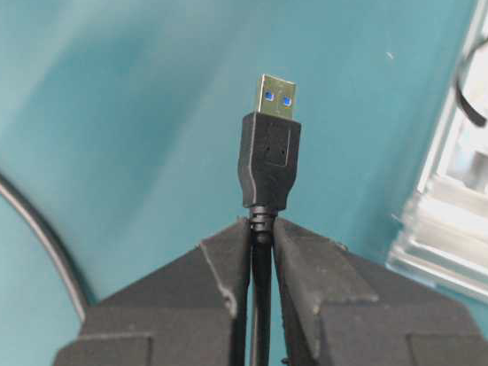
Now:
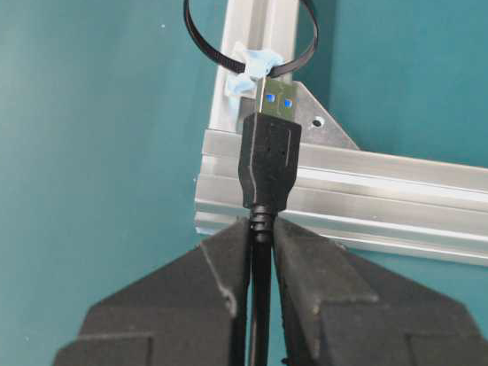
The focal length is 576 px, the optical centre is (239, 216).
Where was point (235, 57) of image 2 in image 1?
[477, 108]
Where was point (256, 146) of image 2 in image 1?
moved
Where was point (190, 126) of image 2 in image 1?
[399, 161]
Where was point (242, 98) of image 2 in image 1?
[475, 152]
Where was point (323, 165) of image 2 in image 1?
out of view
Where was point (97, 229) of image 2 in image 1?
hidden
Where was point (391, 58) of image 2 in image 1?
out of view
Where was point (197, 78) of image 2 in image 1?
[413, 114]
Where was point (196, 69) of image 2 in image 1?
[413, 104]
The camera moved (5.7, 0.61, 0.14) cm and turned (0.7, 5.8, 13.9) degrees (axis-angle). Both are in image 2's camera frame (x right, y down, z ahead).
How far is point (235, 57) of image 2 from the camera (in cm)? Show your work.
Same point in image 1: (477, 108)
Lens distortion: small
With the camera's turn undone = (477, 108) rotated by (-0.7, -5.8, -13.9) degrees = (381, 73)
Shift in x = 381 − 235 = 146 px
Pixels from centre = 381 − 239 = 142 px
Depth = (focal length × move right − pixels from centre × move ahead) ÷ shift = (576 × 5.7 − 142 × 0.14) ÷ 146 = (3283.2 − 19.88) ÷ 146 = 3263.32 ÷ 146 = 22.4 cm
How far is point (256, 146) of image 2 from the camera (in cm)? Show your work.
Same point in image 1: it moved, so can't triangulate
Depth by eye ≈ 14.3 cm
